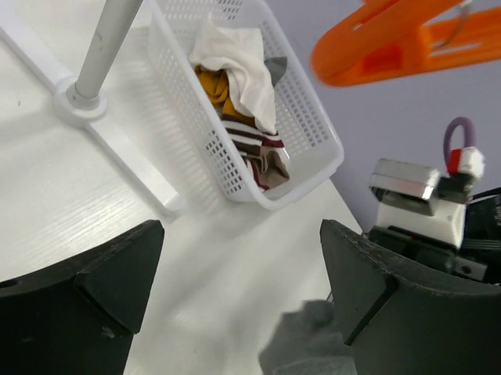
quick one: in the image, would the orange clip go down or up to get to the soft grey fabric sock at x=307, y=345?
down
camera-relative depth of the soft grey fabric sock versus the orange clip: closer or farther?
farther
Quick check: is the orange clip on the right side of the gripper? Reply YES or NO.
YES
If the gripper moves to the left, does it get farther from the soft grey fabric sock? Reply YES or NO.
YES
